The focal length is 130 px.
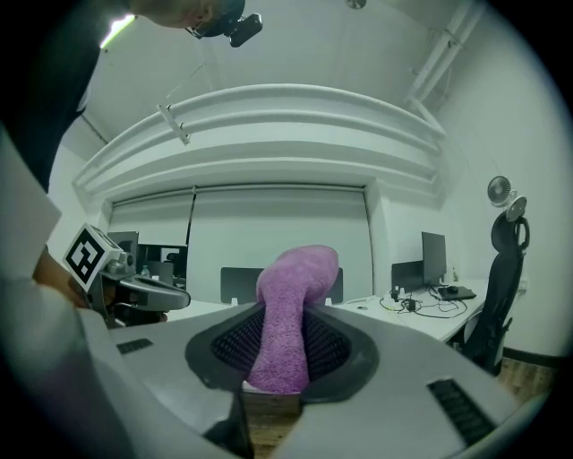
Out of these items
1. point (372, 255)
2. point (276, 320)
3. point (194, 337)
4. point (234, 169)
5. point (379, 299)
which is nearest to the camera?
point (194, 337)

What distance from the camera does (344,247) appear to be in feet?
3.723

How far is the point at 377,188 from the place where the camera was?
106.0 centimetres

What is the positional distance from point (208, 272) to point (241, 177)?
2.921 ft

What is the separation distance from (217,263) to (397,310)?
1320 millimetres

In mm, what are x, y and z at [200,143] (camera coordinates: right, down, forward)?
(-784, -818, 972)

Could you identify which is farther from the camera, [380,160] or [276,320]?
[380,160]

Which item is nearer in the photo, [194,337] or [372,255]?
[194,337]

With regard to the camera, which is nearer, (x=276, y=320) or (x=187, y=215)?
(x=276, y=320)

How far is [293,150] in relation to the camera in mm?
1067

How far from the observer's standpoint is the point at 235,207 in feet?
3.878

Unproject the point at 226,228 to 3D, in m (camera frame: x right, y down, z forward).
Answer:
(-0.528, -0.052, 1.142)

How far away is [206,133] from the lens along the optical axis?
39.41 inches

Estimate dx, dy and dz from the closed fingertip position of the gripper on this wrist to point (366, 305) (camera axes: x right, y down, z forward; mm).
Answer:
(510, 394, 616)

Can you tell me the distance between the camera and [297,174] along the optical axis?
1.110m

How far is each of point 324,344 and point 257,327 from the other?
0.154 feet

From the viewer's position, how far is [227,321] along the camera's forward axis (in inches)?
2.67

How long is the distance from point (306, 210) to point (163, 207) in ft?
5.015

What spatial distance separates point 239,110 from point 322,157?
81.6cm

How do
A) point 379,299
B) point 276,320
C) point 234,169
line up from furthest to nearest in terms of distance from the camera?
point 234,169, point 379,299, point 276,320

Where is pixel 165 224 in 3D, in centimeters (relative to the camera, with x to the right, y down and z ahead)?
(-126.2, -9.9, 113.0)

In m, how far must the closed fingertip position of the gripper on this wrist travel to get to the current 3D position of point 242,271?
0.773

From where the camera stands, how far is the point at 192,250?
1092 millimetres

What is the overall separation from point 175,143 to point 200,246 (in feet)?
3.502

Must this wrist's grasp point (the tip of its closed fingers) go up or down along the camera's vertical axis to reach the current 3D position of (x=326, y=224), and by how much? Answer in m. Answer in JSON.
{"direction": "up", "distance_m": 0.137}

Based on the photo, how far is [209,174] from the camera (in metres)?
1.038

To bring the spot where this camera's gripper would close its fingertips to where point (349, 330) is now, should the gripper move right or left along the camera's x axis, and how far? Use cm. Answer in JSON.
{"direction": "right", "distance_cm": 4.0}
